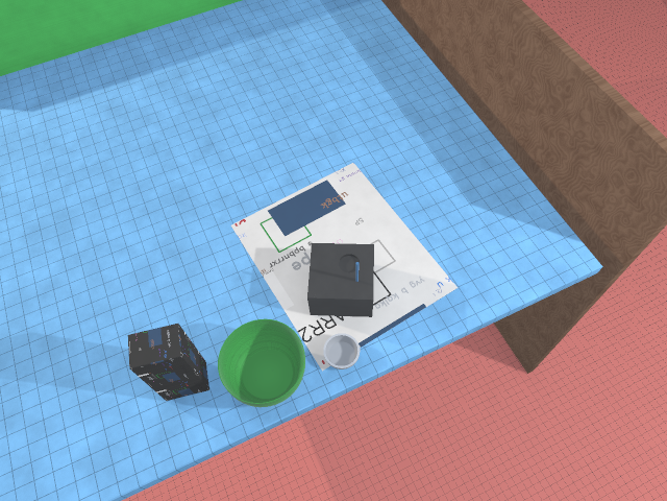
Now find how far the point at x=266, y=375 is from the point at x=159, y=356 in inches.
8.3 in.
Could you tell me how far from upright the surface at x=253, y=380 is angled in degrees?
90°.
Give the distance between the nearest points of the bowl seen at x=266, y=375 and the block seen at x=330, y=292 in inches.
2.3 in.
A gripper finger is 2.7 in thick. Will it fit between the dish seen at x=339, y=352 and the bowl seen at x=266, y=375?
No.
